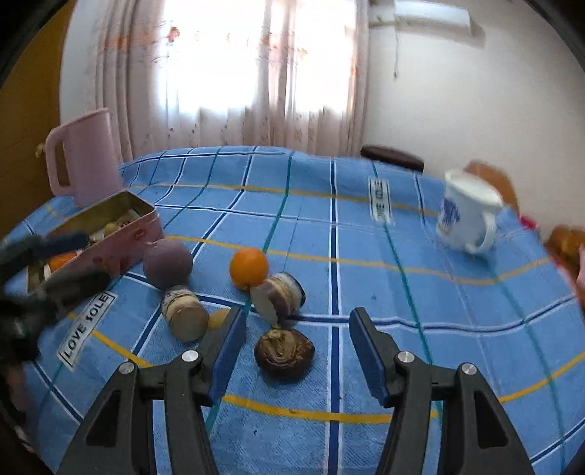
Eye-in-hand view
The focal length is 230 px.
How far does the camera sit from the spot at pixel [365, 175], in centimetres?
Estimated at 36.3 centimetres.
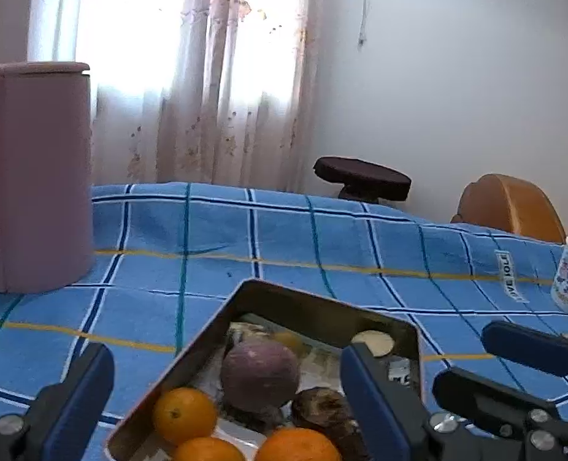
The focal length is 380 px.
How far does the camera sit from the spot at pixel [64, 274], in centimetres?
Estimated at 31.3 centimetres.
